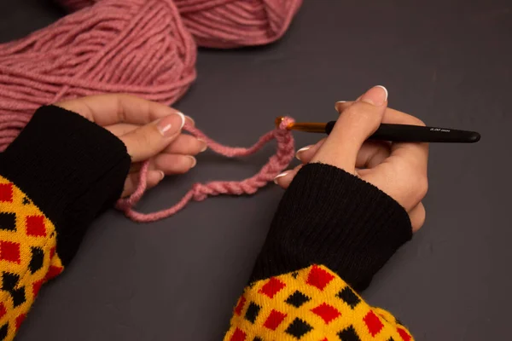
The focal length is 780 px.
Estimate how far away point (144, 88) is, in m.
0.635
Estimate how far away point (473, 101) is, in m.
0.653
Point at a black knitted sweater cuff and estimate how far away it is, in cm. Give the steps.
Pixel: (333, 227)
Edges: (268, 235), (408, 218)
Apparent size = √((408 - 268)² + (235 - 218)²) = 141 px
Physical size ≈ 9.1 cm
Depth = focal length × physical size / apparent size = 780 × 9.1 / 141 = 50.3 cm
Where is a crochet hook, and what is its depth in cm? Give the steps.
Pixel: (397, 132)
Edges: (276, 124), (479, 137)
Apparent size = √((479 - 276)² + (137 - 124)²) = 203 px
Physical size ≈ 13.9 cm
Depth = focal length × physical size / apparent size = 780 × 13.9 / 203 = 53.4 cm
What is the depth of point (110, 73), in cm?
63.2
